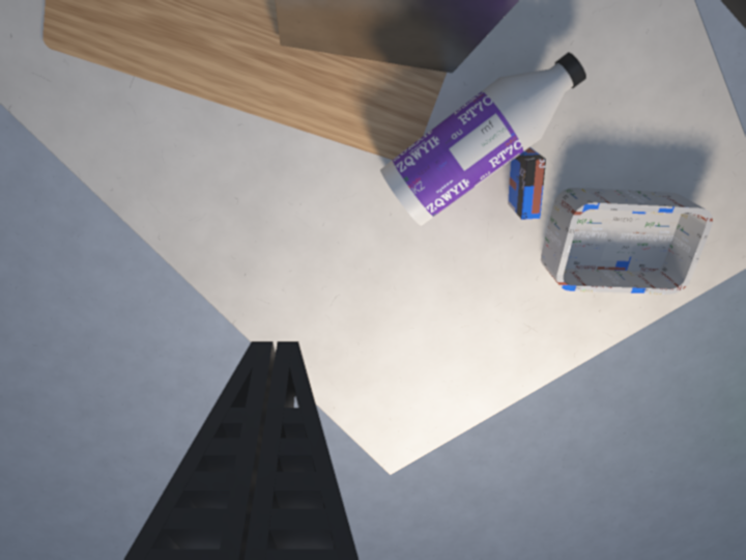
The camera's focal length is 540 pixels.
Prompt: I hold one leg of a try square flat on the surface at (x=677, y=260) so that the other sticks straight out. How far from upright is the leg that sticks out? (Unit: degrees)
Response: 90°

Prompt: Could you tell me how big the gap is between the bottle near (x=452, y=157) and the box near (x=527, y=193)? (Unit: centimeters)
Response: 0.7 cm

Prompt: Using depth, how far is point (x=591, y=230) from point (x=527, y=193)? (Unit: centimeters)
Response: 12.1 cm

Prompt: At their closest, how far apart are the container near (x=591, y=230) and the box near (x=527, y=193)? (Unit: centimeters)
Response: 3.3 cm

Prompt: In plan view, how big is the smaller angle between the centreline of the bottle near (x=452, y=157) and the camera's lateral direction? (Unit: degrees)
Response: 37°

